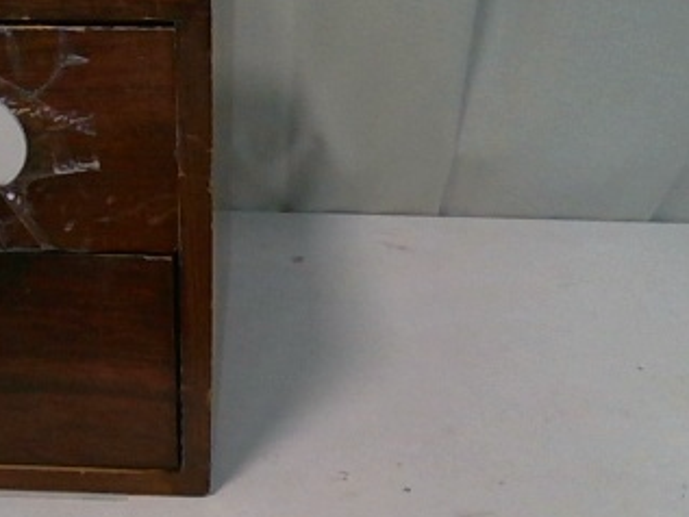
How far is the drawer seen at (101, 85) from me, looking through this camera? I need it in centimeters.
It's roughly 29.2 centimeters from the lens.
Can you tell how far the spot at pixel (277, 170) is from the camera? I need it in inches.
Approximately 26.5 inches.
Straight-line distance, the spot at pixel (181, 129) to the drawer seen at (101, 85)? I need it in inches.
My estimate is 1.2 inches.
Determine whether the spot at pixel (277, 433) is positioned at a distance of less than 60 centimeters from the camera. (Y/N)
Y
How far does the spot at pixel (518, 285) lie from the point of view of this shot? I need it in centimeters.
It's about 60.6 centimeters away.
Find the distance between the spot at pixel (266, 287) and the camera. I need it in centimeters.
57.7 centimeters or so.
